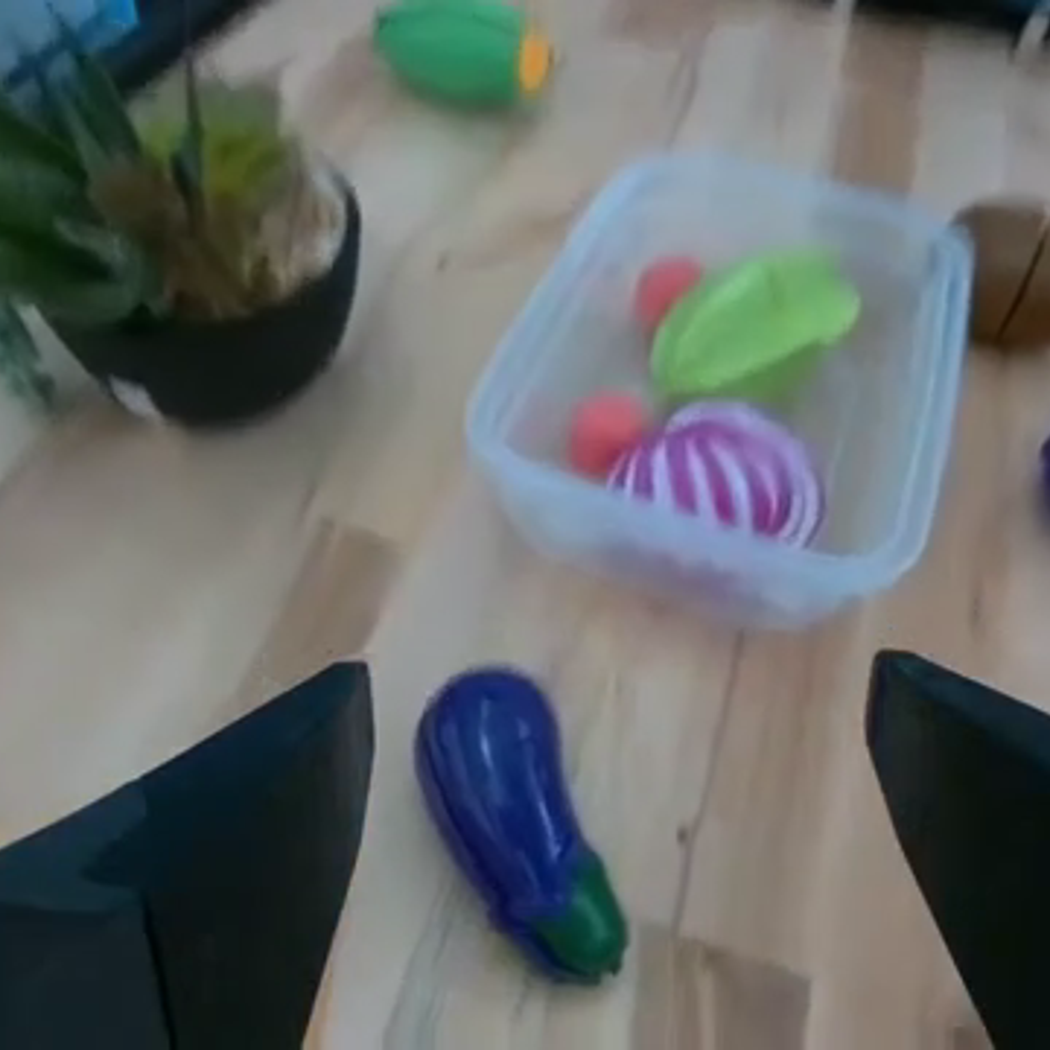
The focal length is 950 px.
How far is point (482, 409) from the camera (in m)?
0.251
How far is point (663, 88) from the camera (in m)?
0.481
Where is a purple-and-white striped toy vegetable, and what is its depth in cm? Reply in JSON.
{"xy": [718, 465], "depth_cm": 25.4}
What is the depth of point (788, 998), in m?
0.213
